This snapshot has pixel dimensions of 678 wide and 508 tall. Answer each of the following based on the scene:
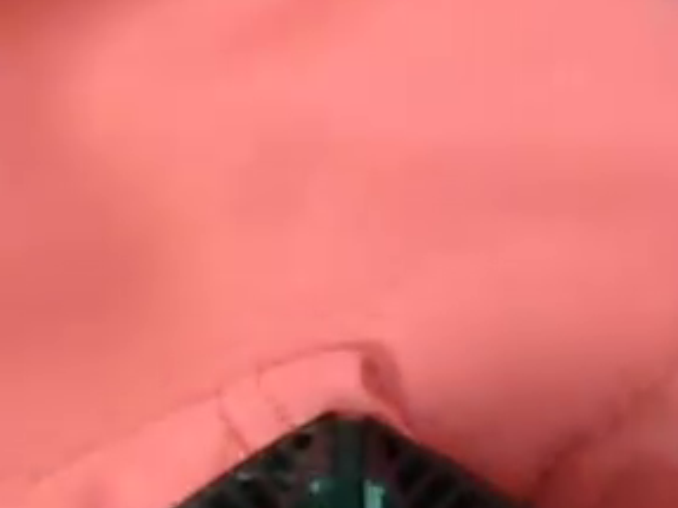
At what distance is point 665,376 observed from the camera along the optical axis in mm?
133

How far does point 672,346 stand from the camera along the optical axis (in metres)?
0.132

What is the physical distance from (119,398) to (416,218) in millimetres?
47

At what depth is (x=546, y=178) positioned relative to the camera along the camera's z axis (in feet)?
0.411

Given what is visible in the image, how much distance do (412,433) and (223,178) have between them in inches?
1.61

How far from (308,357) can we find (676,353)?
47mm

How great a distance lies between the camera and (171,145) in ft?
0.424

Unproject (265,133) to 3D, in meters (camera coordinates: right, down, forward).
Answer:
(-0.008, -0.014, 0.127)

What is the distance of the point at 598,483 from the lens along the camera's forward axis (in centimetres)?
13.8

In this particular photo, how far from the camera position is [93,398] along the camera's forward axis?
14.3cm

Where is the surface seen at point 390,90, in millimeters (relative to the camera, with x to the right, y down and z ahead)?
(6, -19, 123)

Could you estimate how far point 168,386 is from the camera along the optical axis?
142 mm

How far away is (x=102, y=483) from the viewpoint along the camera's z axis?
14.5 cm

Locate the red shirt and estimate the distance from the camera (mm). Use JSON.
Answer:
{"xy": [161, 105], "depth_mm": 128}

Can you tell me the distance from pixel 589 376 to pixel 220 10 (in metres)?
0.063
